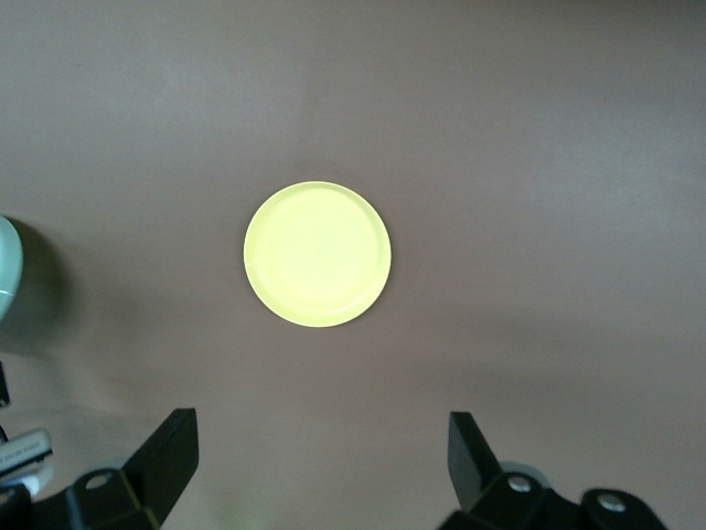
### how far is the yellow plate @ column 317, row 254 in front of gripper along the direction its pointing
The axial distance from the jaws to the yellow plate @ column 317, row 254 is 39.2 cm.

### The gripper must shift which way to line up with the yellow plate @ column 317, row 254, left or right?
Compared with the jaws, the yellow plate @ column 317, row 254 is off to the left.

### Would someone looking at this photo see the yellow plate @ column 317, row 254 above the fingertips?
Yes.

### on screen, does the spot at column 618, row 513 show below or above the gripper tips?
The spot at column 618, row 513 appears below the gripper tips in the image.

